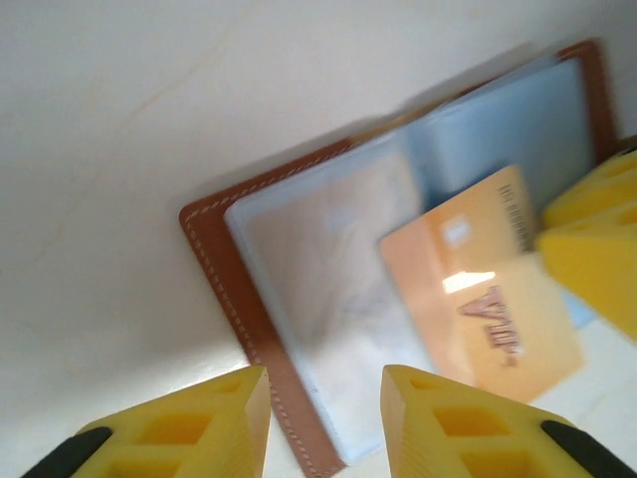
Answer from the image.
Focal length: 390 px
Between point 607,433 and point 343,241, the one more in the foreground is point 343,241.
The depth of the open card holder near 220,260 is 4.8 inches.
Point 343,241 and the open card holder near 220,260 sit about 1.6 inches from each other.
